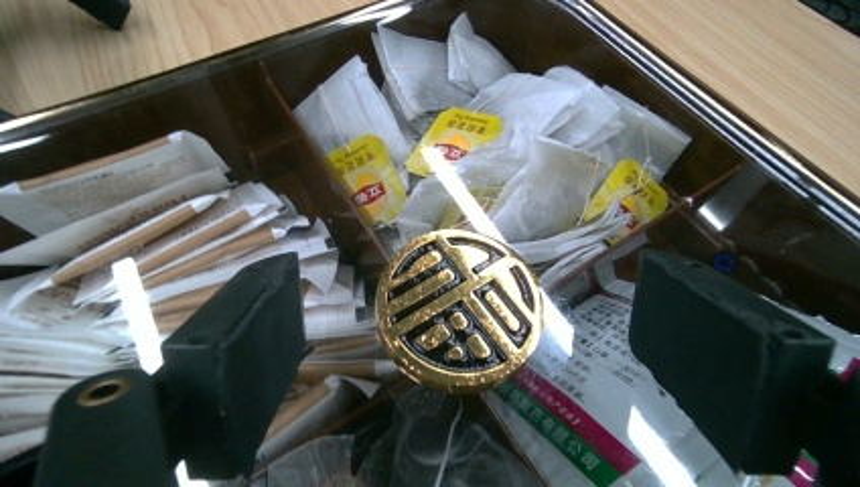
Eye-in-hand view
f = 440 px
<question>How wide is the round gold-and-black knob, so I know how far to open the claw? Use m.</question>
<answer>Approx. 0.032 meters.</answer>
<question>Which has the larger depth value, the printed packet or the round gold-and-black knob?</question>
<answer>The printed packet.</answer>
